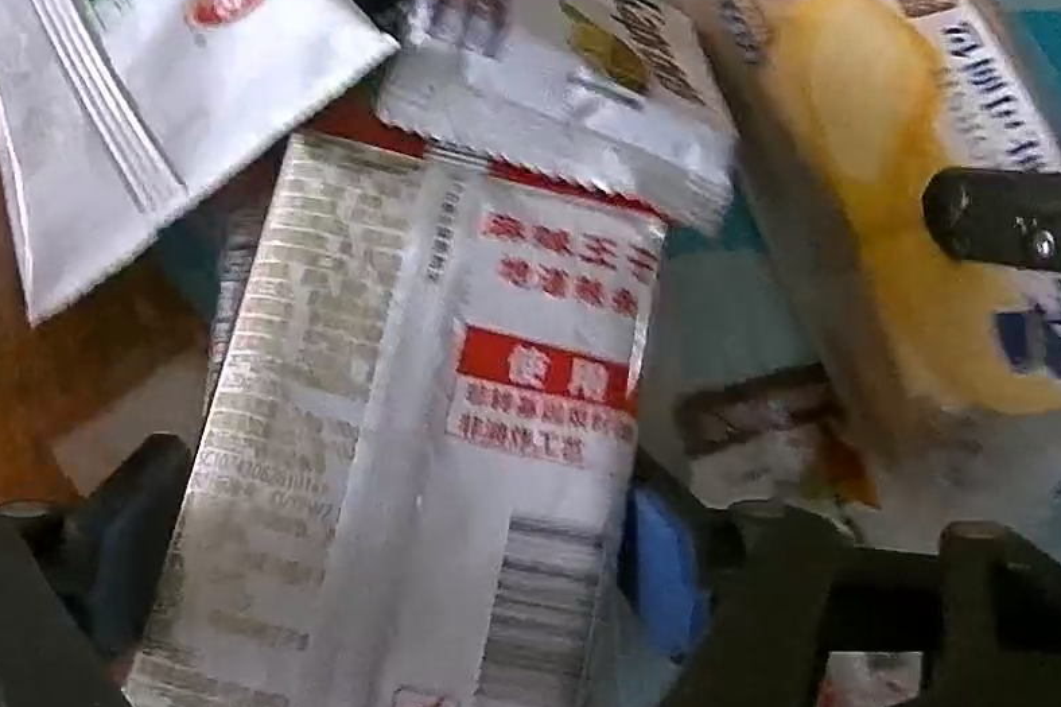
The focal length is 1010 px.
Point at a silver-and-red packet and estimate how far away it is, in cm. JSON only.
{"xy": [403, 401], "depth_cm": 13.1}
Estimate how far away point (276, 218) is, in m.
0.14
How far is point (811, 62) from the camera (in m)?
0.20
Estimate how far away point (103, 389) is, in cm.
16.9
